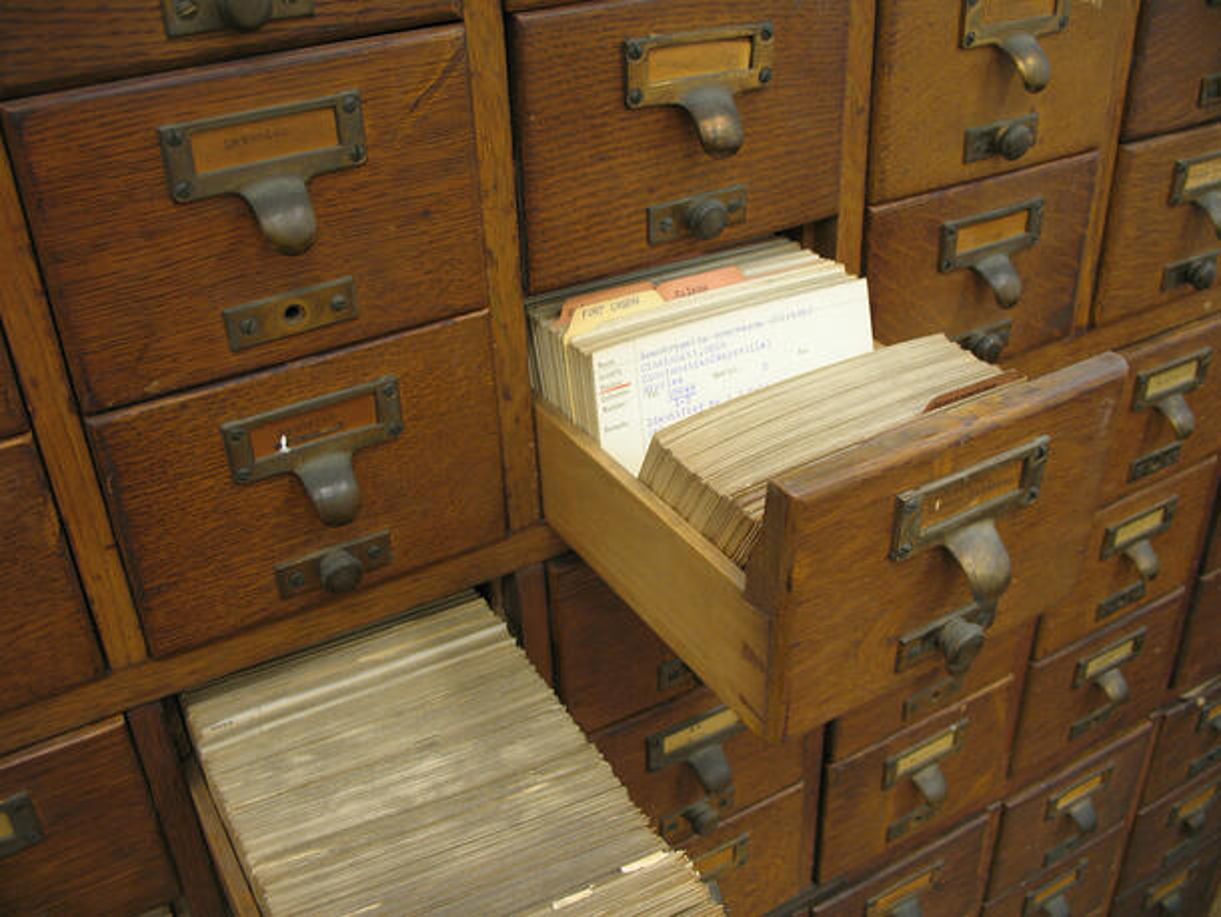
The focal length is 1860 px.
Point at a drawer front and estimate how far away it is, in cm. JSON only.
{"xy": [305, 495], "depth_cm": 75.0}
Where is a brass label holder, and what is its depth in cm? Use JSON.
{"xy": [267, 161], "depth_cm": 67.8}
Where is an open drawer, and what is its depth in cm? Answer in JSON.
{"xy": [855, 547], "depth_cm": 65.9}
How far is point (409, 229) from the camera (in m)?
0.72
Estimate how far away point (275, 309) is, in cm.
70.6
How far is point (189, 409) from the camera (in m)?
0.70
